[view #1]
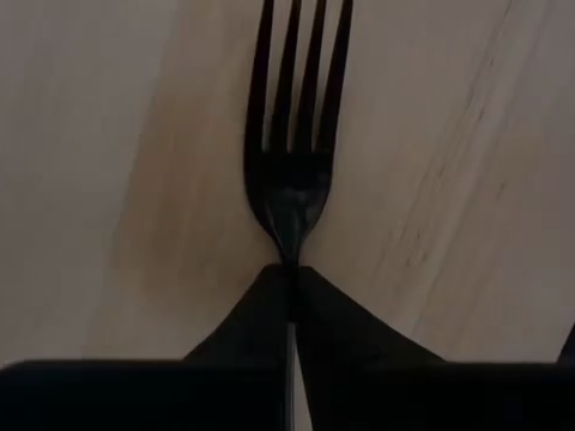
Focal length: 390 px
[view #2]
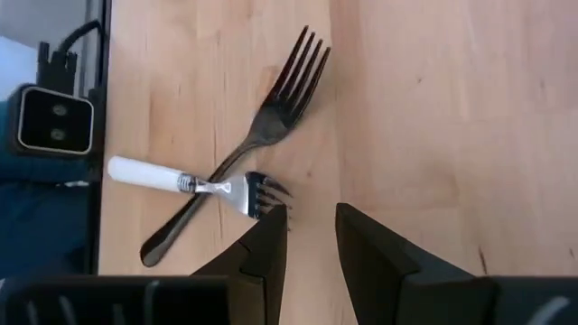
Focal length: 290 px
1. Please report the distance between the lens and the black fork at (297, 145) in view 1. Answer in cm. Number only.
8.4
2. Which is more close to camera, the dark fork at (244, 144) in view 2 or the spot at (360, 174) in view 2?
spot at (360, 174) in view 2
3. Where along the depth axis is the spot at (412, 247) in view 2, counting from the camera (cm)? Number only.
7.1
